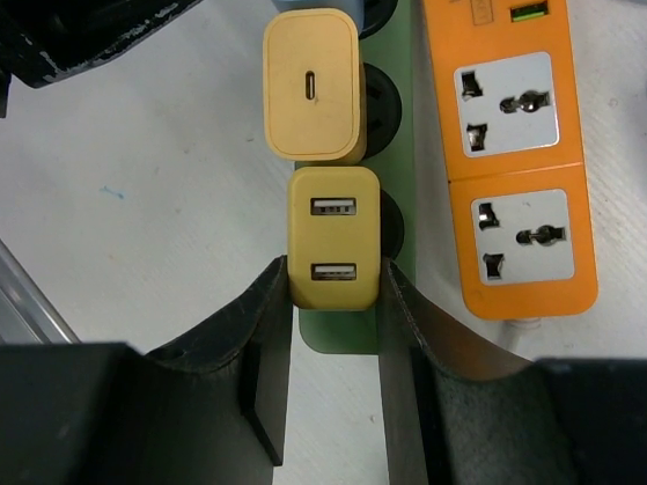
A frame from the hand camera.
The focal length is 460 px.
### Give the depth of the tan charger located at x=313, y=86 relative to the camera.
Approximately 5.1 inches

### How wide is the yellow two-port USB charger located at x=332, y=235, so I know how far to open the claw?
Approximately 1.0 inches

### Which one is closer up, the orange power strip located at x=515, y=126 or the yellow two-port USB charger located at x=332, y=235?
The yellow two-port USB charger

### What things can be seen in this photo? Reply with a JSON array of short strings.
["yellow charger with two USB ports", "yellow charger with one small oval port", "green power strip", "orange power strip with white socket panels", "black gripper fingers", "scuffed black object", "light-coloured surface"]

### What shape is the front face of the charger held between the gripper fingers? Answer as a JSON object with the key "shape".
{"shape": "rectangle with rounded corners"}

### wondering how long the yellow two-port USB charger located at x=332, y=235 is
Approximately 1.6 inches

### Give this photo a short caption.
Gripper at a yellow USB charger

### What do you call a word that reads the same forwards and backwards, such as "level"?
It is called a palindrome.

